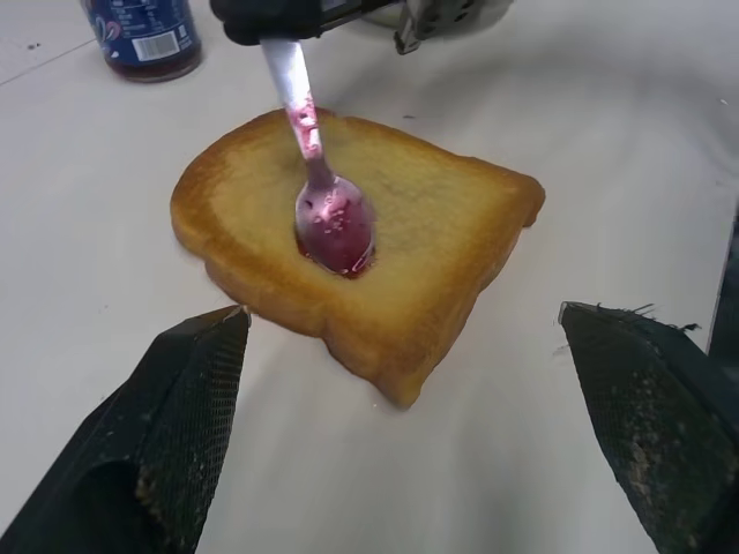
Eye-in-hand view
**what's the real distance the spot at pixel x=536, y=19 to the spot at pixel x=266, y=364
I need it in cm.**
approximately 32.3 centimetres

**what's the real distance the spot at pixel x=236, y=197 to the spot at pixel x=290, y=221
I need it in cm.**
approximately 2.8 centimetres

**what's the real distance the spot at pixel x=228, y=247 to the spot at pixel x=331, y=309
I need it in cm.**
approximately 5.0 centimetres

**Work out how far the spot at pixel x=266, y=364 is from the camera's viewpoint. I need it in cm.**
approximately 16.9 centimetres

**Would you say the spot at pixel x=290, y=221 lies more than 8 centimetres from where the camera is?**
yes

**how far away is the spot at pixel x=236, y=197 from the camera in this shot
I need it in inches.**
approximately 7.5 inches

